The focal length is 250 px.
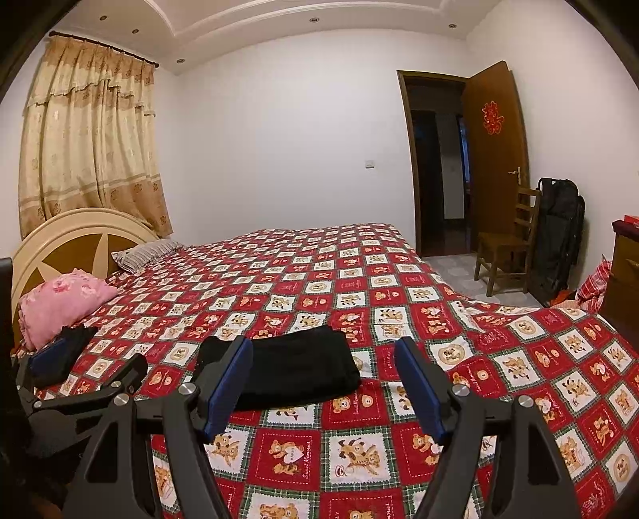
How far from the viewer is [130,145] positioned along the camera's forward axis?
138.5cm

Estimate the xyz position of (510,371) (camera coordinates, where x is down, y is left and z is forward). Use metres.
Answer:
(0.158, -0.306, 0.288)

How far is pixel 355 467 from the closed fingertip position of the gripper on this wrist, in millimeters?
232

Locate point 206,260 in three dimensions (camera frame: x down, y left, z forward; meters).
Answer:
(-0.078, 0.649, 1.265)

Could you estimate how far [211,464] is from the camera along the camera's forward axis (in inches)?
9.43

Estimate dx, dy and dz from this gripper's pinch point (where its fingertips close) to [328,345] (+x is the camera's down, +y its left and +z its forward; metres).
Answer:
(0.091, -0.010, 0.293)

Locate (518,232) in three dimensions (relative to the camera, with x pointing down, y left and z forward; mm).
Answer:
(-370, -1726, 1629)

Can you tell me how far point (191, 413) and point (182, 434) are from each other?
13mm

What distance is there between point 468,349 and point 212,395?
0.441m

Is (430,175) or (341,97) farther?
(430,175)

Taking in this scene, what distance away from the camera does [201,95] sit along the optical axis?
6.091 ft

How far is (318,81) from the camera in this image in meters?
1.919

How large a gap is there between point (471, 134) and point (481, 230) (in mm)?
1147

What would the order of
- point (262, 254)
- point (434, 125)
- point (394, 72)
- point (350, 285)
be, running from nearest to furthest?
point (350, 285) → point (262, 254) → point (394, 72) → point (434, 125)

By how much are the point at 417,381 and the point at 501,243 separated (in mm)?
1973

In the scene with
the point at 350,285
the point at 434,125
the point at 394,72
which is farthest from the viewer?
the point at 434,125

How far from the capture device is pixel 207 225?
2342 millimetres

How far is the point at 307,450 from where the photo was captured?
26.5 cm

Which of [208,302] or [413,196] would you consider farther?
[413,196]

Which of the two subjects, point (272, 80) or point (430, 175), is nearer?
point (272, 80)

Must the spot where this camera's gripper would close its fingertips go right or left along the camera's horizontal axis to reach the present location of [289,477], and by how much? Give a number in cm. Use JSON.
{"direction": "left", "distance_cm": 4.3}

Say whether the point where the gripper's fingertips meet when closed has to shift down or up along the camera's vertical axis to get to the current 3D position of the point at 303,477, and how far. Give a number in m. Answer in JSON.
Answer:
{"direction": "down", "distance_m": 0.216}

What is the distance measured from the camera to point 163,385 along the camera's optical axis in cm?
38.1

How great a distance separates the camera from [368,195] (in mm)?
2359

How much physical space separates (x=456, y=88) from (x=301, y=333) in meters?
3.321

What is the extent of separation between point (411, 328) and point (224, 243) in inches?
58.14

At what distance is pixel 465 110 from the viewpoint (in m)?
2.029
